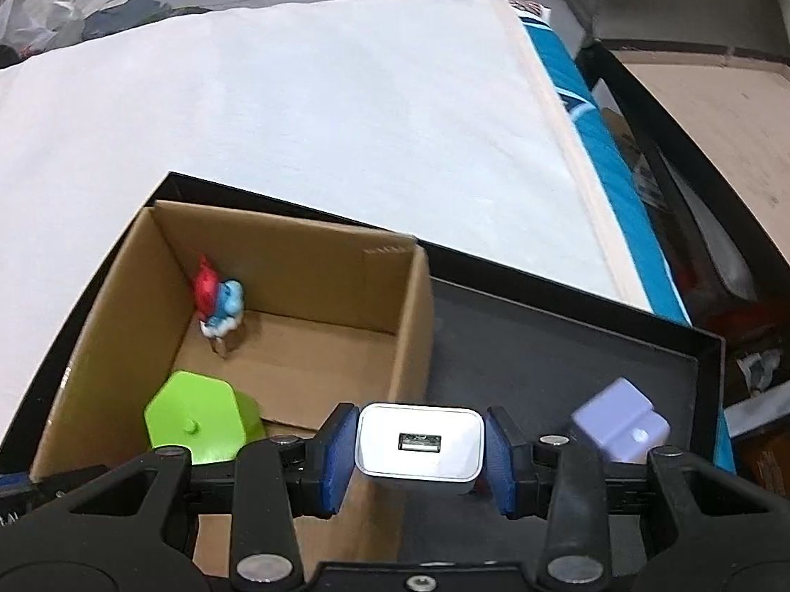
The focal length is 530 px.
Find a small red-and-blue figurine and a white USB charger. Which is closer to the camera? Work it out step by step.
Small red-and-blue figurine: at (218, 300), depth: about 28.6 cm
White USB charger: at (420, 447), depth: about 12.8 cm
Depths: 12.8 < 28.6
Closer: white USB charger
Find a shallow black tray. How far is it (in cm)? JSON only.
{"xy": [584, 345], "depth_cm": 34.2}
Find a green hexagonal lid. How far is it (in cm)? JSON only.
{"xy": [201, 414], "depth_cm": 24.6}
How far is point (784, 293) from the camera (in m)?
0.371
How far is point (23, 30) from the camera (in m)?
0.958
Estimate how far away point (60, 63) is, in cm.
46.8
